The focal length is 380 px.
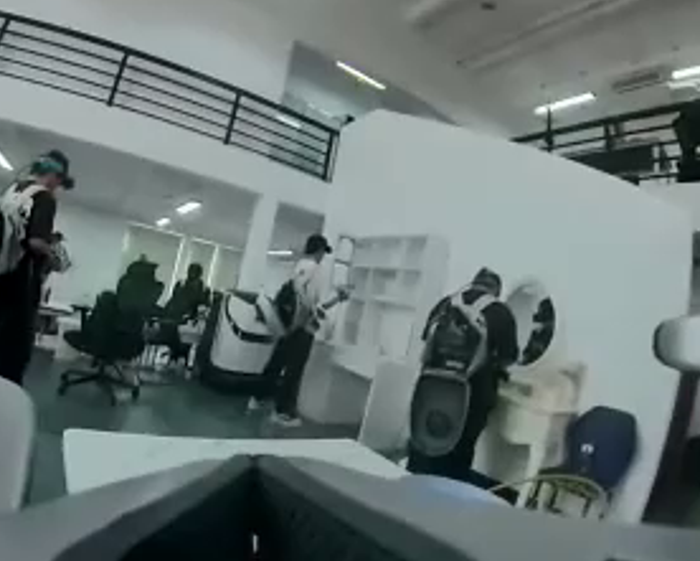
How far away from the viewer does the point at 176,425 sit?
2431 mm

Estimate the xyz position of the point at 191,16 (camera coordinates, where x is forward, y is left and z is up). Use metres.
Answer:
(3.951, 1.823, 3.375)

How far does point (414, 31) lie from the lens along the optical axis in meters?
6.07

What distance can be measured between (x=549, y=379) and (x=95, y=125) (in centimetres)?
461.6

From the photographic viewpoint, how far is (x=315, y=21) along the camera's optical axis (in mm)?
4993

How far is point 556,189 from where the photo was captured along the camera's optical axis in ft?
8.98

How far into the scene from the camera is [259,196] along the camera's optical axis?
450.4 cm

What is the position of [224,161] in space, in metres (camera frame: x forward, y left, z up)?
(4.183, 1.421, 1.410)

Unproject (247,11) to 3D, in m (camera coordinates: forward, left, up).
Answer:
(4.382, 1.198, 3.641)

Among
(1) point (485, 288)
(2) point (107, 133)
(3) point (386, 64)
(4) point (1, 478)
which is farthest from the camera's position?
(3) point (386, 64)

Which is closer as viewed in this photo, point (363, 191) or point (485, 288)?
point (485, 288)

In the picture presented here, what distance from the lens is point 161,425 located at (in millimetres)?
2328

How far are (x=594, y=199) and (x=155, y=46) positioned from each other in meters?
4.66

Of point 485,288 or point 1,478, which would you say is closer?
point 1,478

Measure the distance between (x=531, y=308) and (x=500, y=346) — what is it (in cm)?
73.0

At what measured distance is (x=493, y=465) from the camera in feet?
8.78

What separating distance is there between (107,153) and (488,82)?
6.78m

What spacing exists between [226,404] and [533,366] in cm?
244.4

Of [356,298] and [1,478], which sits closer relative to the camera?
[1,478]

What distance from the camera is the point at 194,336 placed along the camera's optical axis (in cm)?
406.6

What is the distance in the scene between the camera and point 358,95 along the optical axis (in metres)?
6.85

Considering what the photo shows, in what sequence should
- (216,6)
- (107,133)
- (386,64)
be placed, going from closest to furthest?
1. (107,133)
2. (216,6)
3. (386,64)

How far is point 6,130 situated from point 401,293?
15.028ft
